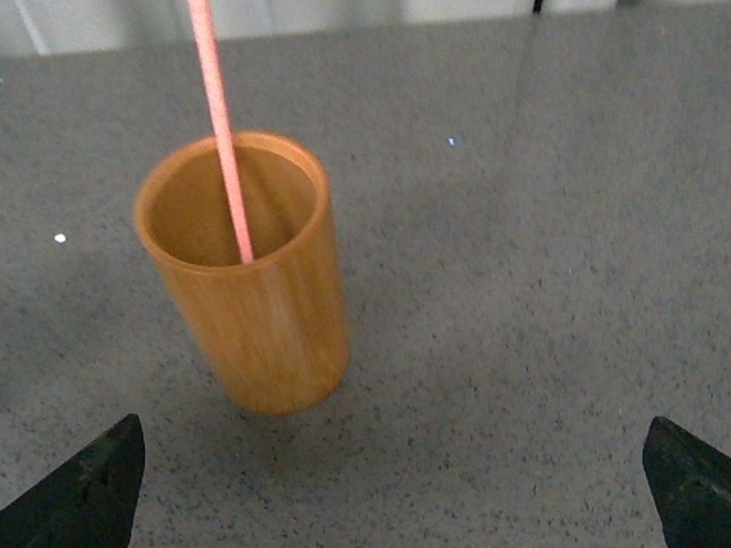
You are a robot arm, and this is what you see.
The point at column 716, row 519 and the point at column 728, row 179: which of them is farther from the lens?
point at column 728, row 179
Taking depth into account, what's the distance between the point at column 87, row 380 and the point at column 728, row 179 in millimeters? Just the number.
426
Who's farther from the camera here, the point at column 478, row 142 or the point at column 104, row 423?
point at column 478, row 142
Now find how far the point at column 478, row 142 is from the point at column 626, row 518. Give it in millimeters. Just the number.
268
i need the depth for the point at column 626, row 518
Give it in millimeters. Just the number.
283
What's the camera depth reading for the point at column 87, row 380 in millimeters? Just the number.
335
